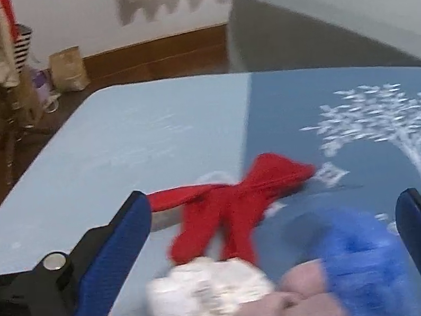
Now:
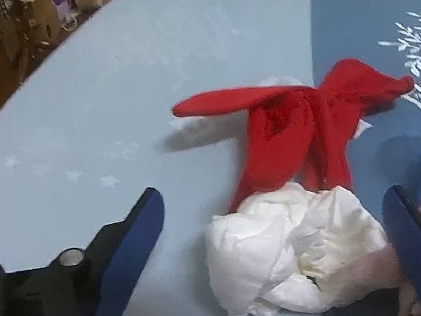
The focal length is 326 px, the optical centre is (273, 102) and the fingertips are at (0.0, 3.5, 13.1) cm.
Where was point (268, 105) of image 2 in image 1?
[198, 200]
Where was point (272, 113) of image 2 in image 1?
[199, 207]
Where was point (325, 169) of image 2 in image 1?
[232, 246]
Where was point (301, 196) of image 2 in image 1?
[204, 266]
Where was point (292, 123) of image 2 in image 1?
[205, 216]
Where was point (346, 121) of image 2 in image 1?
[252, 209]
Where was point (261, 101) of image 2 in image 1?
[193, 197]
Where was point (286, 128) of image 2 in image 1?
[201, 220]
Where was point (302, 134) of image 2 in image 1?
[211, 224]
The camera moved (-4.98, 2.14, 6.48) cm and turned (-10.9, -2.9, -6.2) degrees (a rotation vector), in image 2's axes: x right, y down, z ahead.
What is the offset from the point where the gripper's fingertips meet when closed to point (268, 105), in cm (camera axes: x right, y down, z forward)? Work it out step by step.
Match in image 1: (198, 200)
Lens distortion: too large to triangulate
Estimated depth: about 18.4 cm
Right of the camera = (x - centre x) * depth / focal length = (268 - 273) * 18.4 / 326 = -0.3 cm
Down from the camera = (y - centre y) * depth / focal length = (105 - 102) * 18.4 / 326 = 0.2 cm
Offset = (right, down, depth) - fingertips = (-0.3, 0.2, 18.4) - (0.0, 3.5, 13.1) = (-0.3, -3.3, 5.3) cm
Is that point where the fingertips would close? no
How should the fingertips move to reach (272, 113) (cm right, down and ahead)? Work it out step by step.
Match in image 1: (199, 207)
Lens distortion: too large to triangulate
Estimated depth: about 18.0 cm
Right of the camera = (x - centre x) * depth / focal length = (272 - 273) * 18.0 / 326 = -0.1 cm
Down from the camera = (y - centre y) * depth / focal length = (113 - 102) * 18.0 / 326 = 0.6 cm
Offset = (right, down, depth) - fingertips = (-0.1, 0.6, 18.0) - (0.0, 3.5, 13.1) = (-0.1, -2.9, 4.9) cm
Is that point where the fingertips would close? no
